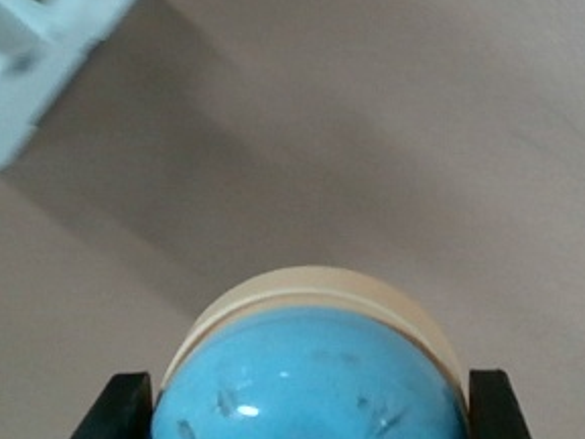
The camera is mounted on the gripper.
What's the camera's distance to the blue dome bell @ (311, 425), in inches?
About 5.1 inches.
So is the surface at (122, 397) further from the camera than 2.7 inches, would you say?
Yes.
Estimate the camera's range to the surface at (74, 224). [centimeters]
About 25.5 centimeters.
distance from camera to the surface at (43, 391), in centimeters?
About 27.9 centimeters.
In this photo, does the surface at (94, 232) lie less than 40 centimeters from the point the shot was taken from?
Yes.
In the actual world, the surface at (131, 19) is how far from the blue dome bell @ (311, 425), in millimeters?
About 143 millimeters.
